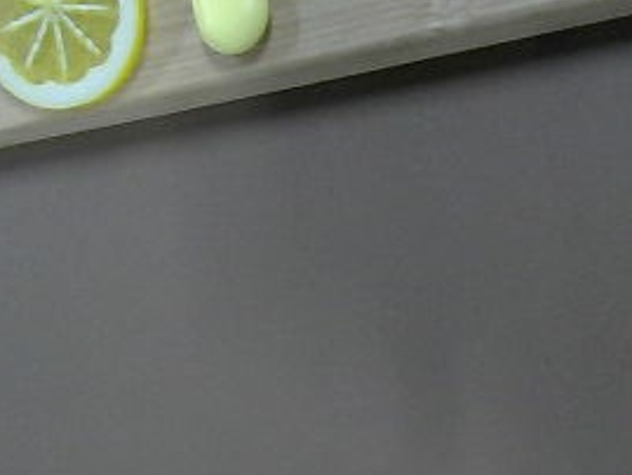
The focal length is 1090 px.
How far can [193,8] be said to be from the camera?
32.1cm

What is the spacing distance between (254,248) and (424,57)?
0.076 meters

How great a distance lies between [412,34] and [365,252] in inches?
2.47

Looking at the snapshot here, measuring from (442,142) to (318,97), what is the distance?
1.64 inches

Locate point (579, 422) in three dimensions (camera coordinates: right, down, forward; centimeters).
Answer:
(7.1, 4.9, 28.5)

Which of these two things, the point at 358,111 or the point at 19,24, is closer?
the point at 358,111

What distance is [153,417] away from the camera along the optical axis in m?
0.340

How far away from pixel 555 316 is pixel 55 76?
166mm

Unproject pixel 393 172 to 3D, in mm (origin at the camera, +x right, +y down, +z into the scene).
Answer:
(22, -18, 314)

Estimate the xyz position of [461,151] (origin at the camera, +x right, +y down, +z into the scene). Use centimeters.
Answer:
(4.1, -2.4, 30.7)

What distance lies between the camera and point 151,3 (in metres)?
0.332

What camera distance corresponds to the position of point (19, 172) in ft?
1.212

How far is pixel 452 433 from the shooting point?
29.9cm

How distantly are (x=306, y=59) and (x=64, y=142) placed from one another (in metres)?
0.096

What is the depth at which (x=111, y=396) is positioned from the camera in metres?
0.347

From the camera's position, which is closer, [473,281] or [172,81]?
[473,281]

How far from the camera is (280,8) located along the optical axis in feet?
1.034

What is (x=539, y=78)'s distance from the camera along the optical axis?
0.982 ft

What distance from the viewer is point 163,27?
13.00 inches

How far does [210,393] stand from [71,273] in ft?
0.208

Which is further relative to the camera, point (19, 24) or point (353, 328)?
point (19, 24)
